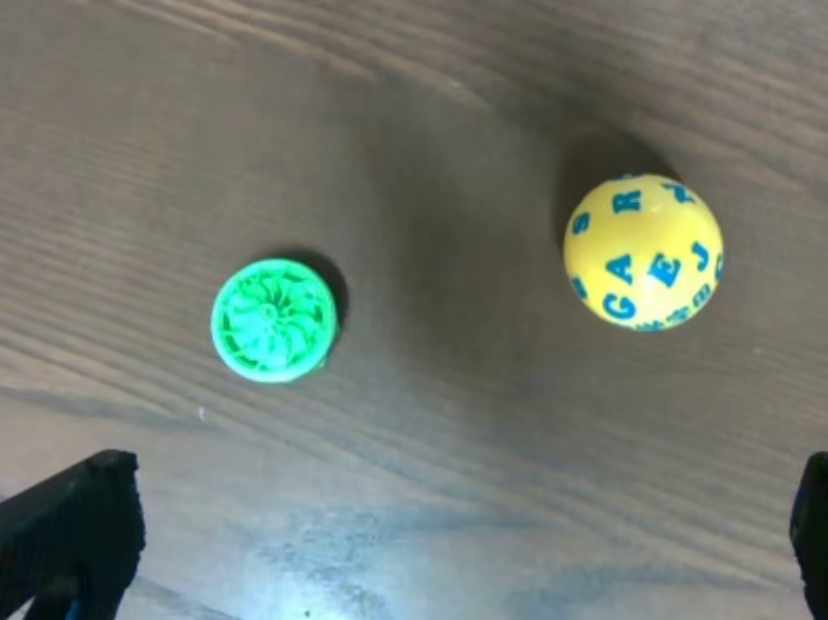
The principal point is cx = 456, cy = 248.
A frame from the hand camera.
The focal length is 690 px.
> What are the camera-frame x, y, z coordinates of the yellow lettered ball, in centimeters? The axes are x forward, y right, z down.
(26.1, 7.1, 0.2)
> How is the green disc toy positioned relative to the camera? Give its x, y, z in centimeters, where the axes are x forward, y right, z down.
(28.7, -7.5, 3.0)
